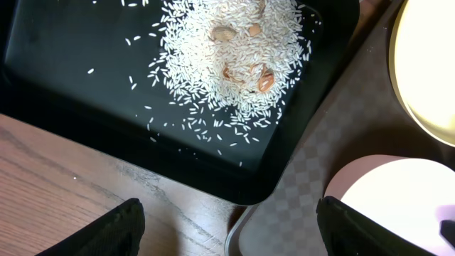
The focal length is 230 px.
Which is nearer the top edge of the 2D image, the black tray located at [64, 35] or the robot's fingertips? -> The black tray located at [64, 35]
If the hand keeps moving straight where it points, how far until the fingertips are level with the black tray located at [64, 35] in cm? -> 14.1 centimeters
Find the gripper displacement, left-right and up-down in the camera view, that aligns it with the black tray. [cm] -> Left: 14.2 centimeters, up: 5.8 centimeters
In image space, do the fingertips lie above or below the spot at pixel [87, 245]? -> Above
